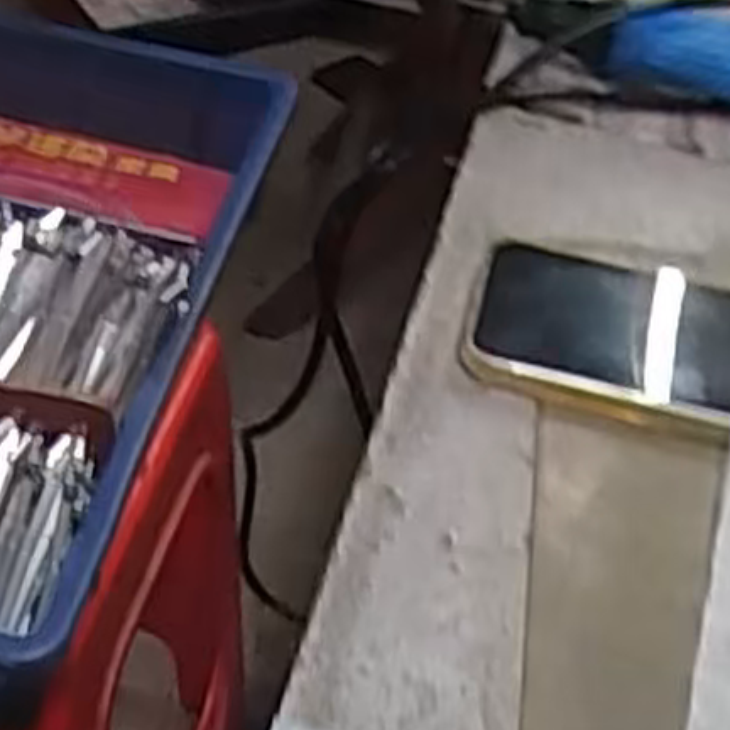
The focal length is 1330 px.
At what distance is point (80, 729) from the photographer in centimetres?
61.5

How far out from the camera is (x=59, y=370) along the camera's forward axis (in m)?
0.569

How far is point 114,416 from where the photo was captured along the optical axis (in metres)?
0.554

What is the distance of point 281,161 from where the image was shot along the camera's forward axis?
1505mm

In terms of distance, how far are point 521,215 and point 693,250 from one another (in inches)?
2.58

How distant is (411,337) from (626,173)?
0.478ft

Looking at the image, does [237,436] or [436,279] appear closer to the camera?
[436,279]

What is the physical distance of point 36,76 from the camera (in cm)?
76.1

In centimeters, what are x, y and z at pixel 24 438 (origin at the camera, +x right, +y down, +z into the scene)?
(-13.1, 2.8, 50.4)

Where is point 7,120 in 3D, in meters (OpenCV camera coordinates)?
(-0.217, -0.148, 0.785)

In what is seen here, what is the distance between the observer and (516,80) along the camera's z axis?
568mm

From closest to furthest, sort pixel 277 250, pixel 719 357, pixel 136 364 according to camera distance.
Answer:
pixel 719 357, pixel 136 364, pixel 277 250

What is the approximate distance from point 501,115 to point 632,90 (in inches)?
2.39

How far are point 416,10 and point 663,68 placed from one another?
111.9cm

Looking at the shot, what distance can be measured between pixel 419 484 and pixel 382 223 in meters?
0.871

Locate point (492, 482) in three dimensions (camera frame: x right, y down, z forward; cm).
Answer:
(3.9, 3.6, 41.9)

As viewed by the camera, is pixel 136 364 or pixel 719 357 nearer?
pixel 719 357

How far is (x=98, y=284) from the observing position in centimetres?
57.0

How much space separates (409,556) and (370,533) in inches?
0.52

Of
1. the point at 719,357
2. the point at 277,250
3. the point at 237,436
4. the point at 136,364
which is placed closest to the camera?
the point at 719,357

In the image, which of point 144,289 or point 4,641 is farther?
point 144,289

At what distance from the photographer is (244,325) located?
1374mm

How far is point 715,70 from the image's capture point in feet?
1.887
